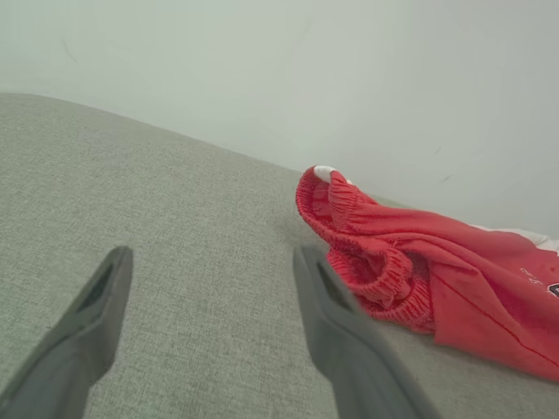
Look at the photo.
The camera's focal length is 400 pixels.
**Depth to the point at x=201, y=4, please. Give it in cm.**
53.2 cm

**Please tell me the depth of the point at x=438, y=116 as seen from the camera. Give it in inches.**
23.7 in

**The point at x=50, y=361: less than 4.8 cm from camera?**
nope

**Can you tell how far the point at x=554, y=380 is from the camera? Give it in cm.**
27.0 cm

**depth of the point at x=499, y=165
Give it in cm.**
63.4 cm

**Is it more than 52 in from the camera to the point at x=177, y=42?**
nope

